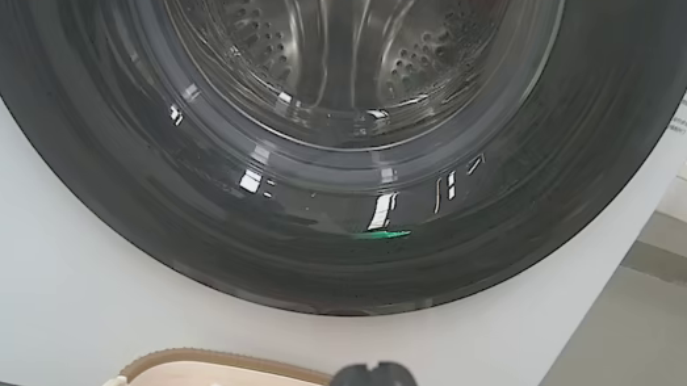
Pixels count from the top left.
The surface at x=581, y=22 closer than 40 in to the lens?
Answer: yes
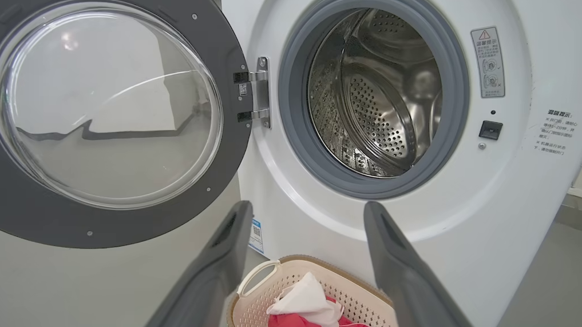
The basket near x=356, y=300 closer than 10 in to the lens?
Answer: no
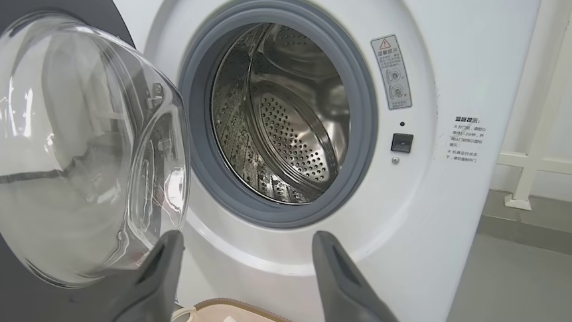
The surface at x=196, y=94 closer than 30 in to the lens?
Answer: yes
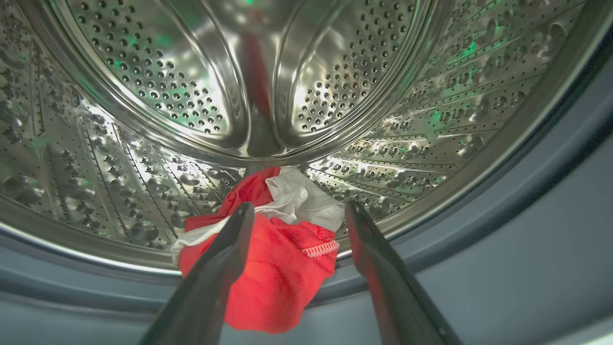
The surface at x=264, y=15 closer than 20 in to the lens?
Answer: yes
